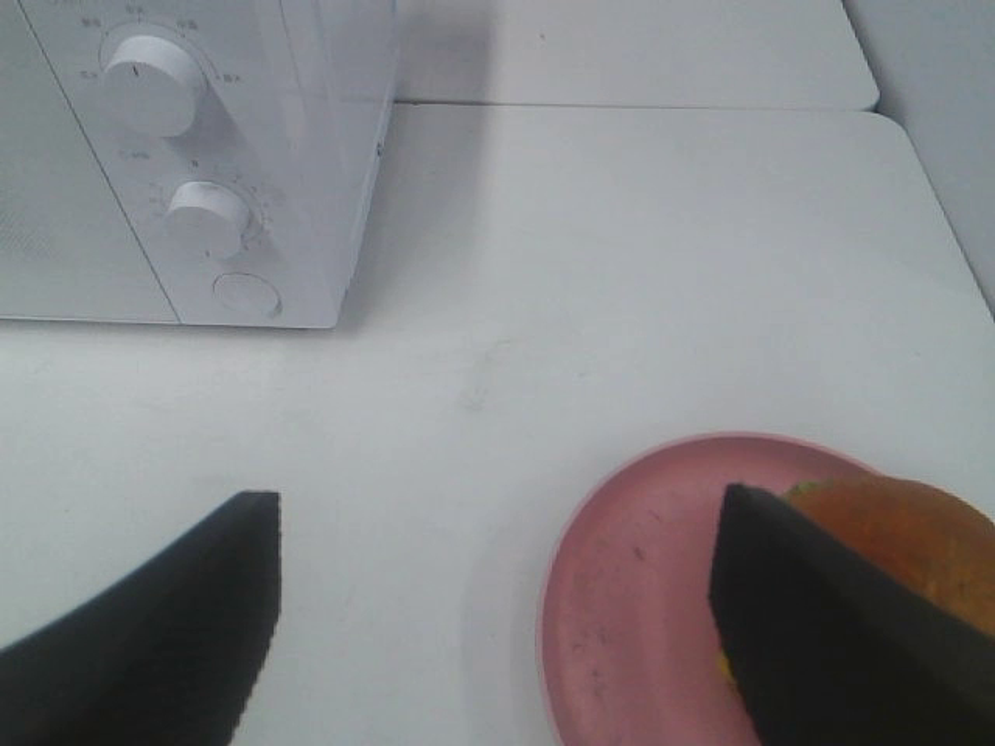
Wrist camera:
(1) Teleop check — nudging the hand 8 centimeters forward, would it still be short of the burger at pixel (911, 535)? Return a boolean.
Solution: True
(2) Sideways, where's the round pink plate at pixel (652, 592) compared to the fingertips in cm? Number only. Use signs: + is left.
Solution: -7.7
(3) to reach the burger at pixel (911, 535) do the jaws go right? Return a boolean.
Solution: True
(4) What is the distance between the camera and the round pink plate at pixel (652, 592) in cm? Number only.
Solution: 36.7
